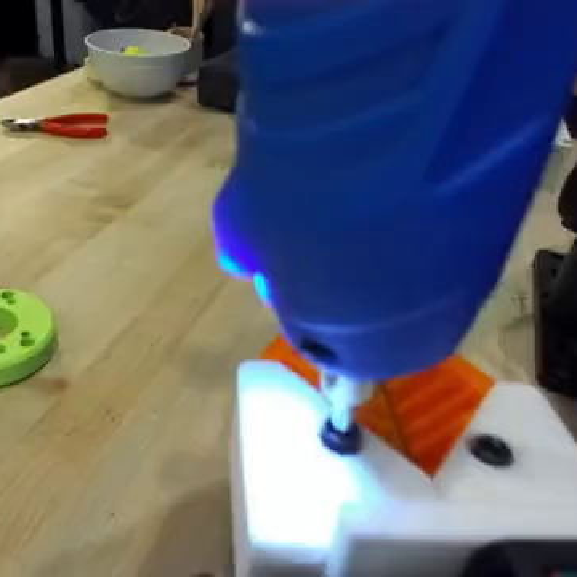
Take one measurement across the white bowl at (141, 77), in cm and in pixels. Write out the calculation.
Real size ≈ 13.5 cm
Edges: (90, 63), (186, 63)
Size in pixels = 186 - 90 = 96 px
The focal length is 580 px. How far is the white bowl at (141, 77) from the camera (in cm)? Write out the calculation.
Depth = focal length · real size / size in pixels = 580 · 13.5 / 96 = 81.6 cm
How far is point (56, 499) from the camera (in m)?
0.32
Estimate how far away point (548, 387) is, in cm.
41.7
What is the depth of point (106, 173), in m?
0.65
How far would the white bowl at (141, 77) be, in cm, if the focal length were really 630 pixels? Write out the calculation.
Depth = focal length · real size / size in pixels = 630 · 13.5 / 96 = 88.6 cm
